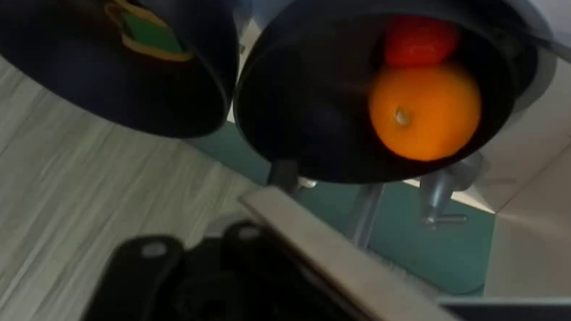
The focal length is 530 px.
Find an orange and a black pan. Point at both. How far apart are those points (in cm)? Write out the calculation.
Orange: at (425, 98), depth ≈ 33.4 cm
Black pan: at (312, 65), depth ≈ 36.2 cm
Difference in the image plane ≈ 7.6 cm
Depth difference = 36.2 − 33.4 = 2.8 cm
Distance = √(difference in the image plane² + depth difference²) = √(7.6² + 2.8²) = 8.1 cm
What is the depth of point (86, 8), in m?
0.37
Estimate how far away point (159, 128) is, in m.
0.37
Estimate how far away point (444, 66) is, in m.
0.33
